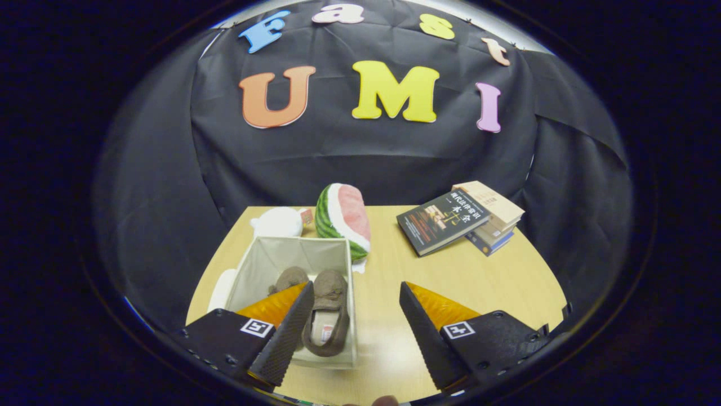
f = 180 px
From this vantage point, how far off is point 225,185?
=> 0.671 m
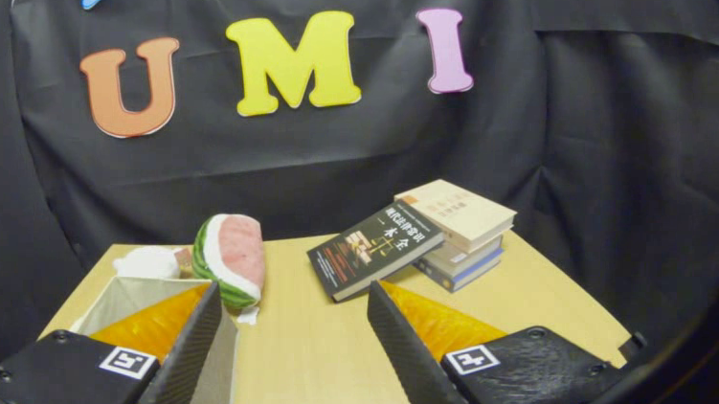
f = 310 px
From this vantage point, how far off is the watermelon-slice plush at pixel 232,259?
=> 0.557 m
